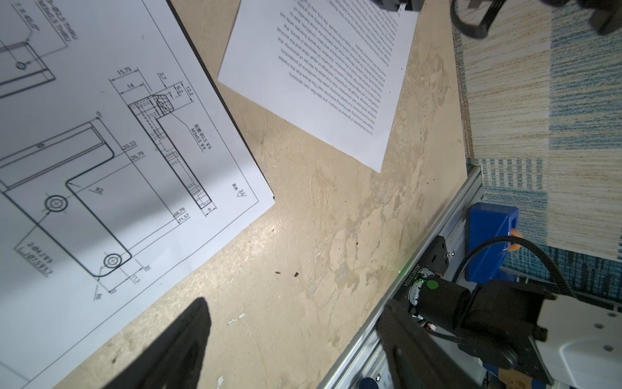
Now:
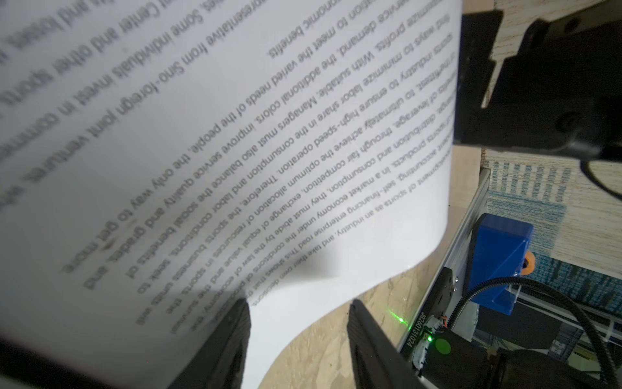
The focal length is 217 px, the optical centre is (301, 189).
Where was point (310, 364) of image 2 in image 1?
[326, 229]
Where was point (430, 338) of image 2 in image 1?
[422, 281]
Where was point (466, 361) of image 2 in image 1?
[448, 287]
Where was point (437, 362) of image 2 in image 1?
[426, 293]
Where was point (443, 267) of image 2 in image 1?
[436, 236]
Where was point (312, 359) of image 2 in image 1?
[327, 226]
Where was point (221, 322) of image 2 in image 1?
on the gripper
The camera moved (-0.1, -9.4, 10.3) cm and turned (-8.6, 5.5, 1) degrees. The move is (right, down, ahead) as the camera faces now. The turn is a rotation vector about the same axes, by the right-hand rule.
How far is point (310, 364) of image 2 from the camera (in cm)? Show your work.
In image 1: (326, 229)
Lens distortion: small, but non-square pixels can throw off triangulation
Estimated depth ≈ 13.0 cm
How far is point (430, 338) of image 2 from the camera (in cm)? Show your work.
In image 1: (422, 281)
Lens distortion: small, but non-square pixels can throw off triangulation
Estimated depth ≈ 25.5 cm
